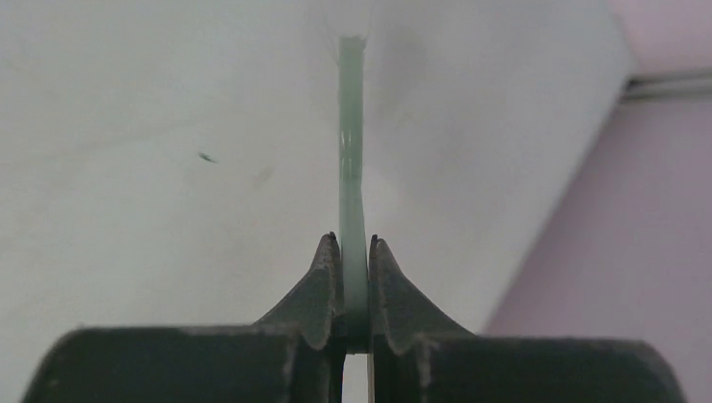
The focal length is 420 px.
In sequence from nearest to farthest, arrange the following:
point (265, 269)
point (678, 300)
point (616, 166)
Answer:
point (265, 269)
point (678, 300)
point (616, 166)

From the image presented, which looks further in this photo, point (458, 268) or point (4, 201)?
point (458, 268)

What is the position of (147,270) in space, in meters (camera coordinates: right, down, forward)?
(-0.155, 0.051, 0.311)

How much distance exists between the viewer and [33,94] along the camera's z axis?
0.265 m

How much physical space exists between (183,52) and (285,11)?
0.285 ft

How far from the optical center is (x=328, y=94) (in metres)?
0.358

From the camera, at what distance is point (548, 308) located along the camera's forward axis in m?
0.489

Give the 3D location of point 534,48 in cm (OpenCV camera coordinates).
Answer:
(20.1, -17.3, 46.1)

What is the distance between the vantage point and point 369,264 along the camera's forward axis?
0.111 meters

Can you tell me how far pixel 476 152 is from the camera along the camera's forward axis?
17.44 inches

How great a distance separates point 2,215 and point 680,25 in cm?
68.6

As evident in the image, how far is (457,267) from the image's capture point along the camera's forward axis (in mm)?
454

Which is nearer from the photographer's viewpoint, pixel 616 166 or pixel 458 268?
pixel 458 268

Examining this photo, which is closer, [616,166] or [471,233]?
[471,233]

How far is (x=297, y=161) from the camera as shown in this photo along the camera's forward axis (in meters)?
0.352

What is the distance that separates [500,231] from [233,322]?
305 millimetres

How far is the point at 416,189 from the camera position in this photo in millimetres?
414

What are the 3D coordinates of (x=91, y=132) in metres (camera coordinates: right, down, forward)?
(-0.180, -0.047, 0.282)

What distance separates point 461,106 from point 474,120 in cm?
2.3

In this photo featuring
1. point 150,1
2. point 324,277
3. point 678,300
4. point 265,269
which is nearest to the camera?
point 324,277

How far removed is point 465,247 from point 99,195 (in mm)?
346

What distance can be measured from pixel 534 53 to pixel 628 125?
0.201 metres

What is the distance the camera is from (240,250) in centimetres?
34.1
